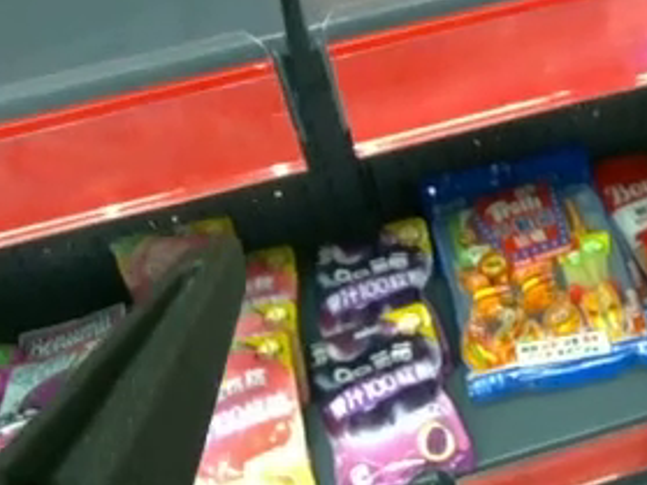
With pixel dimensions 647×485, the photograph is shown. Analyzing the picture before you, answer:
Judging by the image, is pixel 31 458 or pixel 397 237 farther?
pixel 397 237

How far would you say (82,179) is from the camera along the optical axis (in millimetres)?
287

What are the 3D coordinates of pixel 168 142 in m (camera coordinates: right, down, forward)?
(-0.051, -0.033, 0.280)

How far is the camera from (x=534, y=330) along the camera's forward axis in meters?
0.595

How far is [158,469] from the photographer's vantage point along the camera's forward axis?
97 mm

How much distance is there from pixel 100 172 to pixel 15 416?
487 mm

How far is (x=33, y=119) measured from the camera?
0.281 meters

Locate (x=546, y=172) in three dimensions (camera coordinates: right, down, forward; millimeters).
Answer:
(206, -65, 687)

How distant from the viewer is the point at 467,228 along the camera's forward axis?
2.188 ft

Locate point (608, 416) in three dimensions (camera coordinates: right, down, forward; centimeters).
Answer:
(22.3, 13.7, 56.3)

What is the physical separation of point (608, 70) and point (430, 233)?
43.3cm

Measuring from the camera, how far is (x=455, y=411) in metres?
0.587

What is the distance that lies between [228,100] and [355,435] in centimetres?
38.4

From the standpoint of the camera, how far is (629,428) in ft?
1.833

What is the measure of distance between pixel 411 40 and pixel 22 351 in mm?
591

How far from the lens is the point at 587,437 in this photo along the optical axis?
561 mm

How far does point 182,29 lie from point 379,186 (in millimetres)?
443

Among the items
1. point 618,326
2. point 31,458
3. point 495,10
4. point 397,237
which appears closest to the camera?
point 31,458

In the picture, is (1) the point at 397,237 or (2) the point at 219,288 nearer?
(2) the point at 219,288

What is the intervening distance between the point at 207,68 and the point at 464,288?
40.5cm

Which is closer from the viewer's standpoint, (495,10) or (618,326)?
(495,10)

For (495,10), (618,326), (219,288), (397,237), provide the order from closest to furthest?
(219,288) → (495,10) → (618,326) → (397,237)

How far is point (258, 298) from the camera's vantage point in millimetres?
699
